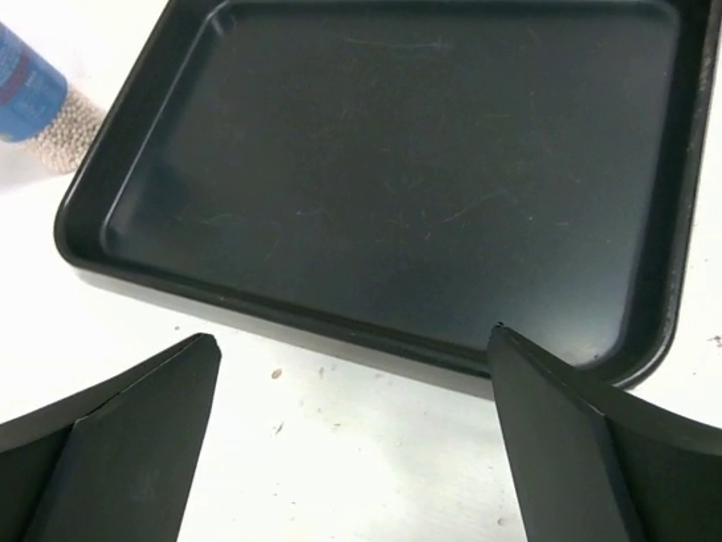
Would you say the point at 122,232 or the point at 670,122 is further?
the point at 122,232

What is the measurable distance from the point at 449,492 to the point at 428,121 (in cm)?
19.1

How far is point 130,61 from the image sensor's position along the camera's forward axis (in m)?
0.397

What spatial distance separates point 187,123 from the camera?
1.149ft

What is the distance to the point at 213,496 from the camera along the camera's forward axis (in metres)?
0.251

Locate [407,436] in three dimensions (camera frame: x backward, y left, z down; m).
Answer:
(-0.234, -0.021, 0.075)

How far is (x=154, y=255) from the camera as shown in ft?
1.039

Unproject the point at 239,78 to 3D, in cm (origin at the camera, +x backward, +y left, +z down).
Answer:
(-35.1, 8.2, -12.9)

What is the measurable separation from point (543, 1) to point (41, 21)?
1.389 ft

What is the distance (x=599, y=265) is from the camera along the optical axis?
9.18 inches

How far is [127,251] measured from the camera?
0.324 m

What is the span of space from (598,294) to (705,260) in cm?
4.7

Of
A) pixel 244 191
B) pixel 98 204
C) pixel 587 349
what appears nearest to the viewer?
pixel 587 349

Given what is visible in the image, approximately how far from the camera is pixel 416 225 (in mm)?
269

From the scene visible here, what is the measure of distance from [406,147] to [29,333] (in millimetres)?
258

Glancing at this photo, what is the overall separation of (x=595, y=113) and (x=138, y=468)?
0.844ft

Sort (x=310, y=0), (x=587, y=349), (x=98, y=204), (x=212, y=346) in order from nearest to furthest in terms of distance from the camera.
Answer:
(x=212, y=346) → (x=587, y=349) → (x=98, y=204) → (x=310, y=0)

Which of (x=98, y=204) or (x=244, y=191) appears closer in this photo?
(x=244, y=191)

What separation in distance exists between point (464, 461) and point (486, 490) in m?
0.015

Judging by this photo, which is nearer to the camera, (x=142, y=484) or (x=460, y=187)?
(x=142, y=484)

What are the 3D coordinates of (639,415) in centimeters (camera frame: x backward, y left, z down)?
(-8.2, -4.4, 2.3)

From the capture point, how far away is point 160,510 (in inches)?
4.34

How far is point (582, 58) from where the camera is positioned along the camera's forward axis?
10.85 inches
